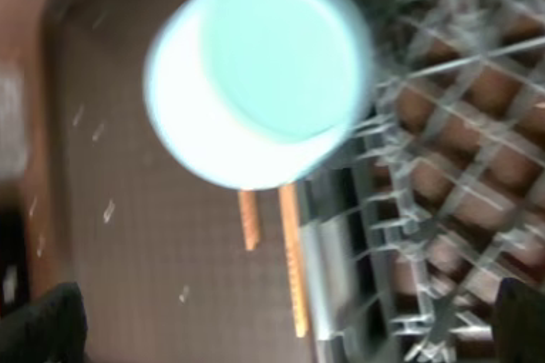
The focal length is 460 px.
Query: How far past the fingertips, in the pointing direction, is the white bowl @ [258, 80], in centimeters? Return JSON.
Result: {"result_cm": 14}
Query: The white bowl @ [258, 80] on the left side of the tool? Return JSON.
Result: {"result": true}
